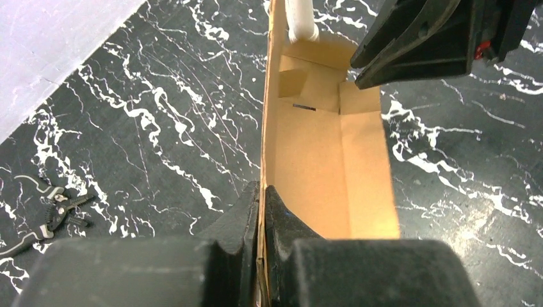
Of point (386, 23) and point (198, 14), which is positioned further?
point (198, 14)

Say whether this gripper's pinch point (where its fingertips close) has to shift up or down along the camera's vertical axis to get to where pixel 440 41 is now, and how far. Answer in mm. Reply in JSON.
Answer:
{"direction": "up", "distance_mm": 94}

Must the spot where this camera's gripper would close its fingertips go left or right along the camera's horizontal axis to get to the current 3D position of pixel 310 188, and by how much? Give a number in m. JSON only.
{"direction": "right", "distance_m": 0.047}

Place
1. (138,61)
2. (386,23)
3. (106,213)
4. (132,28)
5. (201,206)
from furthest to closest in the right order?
(132,28)
(138,61)
(106,213)
(201,206)
(386,23)

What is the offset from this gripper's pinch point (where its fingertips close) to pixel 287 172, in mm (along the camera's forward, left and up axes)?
(136, -24, 1)

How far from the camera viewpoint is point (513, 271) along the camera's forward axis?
24.8cm

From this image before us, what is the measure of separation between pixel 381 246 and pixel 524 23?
0.204 meters

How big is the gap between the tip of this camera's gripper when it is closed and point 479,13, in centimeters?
15.4

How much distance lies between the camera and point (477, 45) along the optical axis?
0.584ft

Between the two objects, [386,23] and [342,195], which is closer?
[386,23]

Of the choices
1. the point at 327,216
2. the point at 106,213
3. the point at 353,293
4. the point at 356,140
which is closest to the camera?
the point at 353,293

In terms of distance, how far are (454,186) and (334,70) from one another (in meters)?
0.181

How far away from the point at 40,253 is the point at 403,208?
0.469 meters

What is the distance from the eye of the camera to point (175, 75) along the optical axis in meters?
0.420

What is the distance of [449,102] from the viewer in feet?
1.013

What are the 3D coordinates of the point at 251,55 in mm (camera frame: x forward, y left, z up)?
(398, 22, 145)

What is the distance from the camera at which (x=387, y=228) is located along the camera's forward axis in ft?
0.887

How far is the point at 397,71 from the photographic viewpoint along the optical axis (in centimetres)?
21.4

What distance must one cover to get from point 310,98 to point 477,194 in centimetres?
19.7

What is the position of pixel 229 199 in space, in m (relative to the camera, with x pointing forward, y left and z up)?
(0.336, 0.045, -0.052)

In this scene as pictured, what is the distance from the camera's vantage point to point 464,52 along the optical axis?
0.602 ft

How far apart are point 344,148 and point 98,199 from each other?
13.26 inches

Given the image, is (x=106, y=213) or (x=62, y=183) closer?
(x=106, y=213)

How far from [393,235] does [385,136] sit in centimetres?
10.6

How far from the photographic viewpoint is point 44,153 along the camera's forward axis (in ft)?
1.428

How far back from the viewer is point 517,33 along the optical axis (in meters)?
0.164

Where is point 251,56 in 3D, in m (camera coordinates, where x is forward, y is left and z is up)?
(0.396, 0.021, 0.143)
